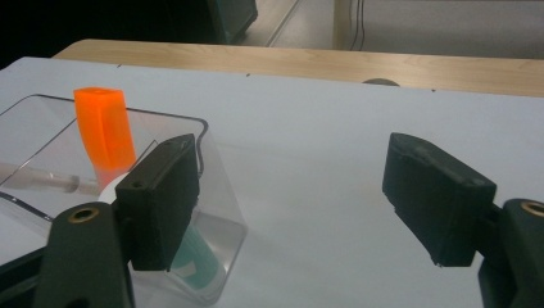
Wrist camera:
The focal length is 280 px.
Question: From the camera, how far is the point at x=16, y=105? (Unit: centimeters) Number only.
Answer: 16.1

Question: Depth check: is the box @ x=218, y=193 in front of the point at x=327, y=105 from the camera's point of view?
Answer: yes

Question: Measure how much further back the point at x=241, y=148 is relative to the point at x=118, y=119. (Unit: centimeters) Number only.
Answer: 11.7

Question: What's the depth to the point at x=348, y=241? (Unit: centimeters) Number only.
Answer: 18.8

